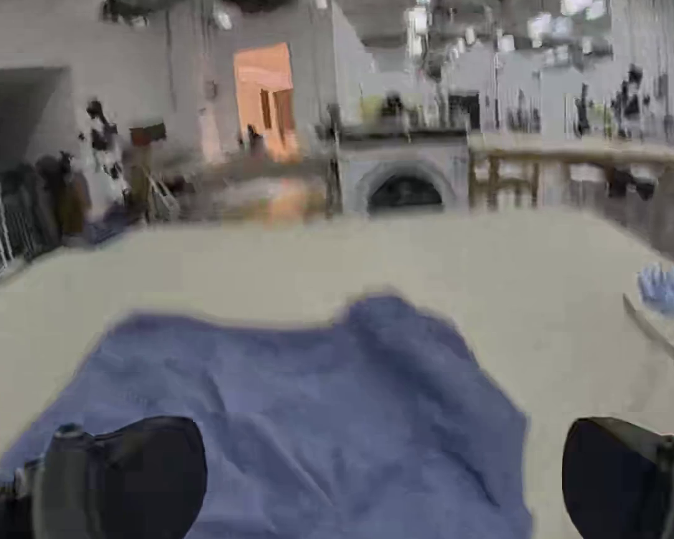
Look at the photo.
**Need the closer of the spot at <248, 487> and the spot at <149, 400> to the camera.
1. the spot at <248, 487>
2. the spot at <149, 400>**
1

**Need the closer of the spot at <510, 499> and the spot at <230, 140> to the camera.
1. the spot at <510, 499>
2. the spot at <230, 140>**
1

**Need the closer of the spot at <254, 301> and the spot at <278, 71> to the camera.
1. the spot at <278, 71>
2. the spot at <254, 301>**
2

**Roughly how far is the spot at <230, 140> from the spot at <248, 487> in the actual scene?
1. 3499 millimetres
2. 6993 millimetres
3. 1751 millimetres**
2

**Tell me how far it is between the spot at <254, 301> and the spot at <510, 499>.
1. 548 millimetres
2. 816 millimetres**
1

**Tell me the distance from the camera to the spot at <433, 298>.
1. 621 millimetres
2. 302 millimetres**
1

